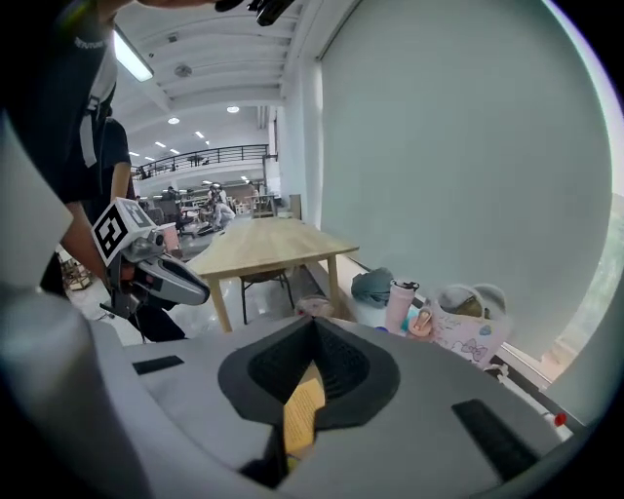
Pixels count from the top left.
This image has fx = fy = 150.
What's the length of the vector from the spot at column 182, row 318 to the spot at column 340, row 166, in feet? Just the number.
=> 7.3
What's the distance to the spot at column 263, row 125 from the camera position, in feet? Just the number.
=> 21.5
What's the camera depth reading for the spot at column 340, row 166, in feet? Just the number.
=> 3.6
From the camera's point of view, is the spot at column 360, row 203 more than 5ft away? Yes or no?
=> no
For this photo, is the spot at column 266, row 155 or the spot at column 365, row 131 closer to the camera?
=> spot at column 365, row 131
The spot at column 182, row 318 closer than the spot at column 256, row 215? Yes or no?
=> yes
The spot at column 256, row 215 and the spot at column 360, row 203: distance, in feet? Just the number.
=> 7.3
